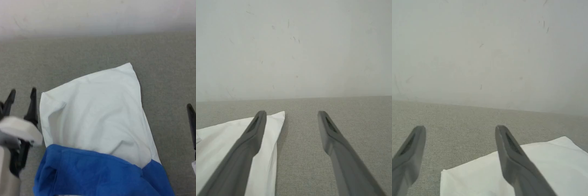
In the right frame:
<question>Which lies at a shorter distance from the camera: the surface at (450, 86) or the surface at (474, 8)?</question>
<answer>surface at (474, 8)</answer>
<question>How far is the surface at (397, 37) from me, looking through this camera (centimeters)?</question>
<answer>45.4</answer>
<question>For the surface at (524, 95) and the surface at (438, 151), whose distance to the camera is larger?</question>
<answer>surface at (524, 95)</answer>
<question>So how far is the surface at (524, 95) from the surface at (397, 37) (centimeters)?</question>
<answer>43.6</answer>
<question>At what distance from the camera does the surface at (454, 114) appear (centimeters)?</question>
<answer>39.7</answer>
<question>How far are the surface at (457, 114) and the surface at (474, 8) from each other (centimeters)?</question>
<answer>27.6</answer>
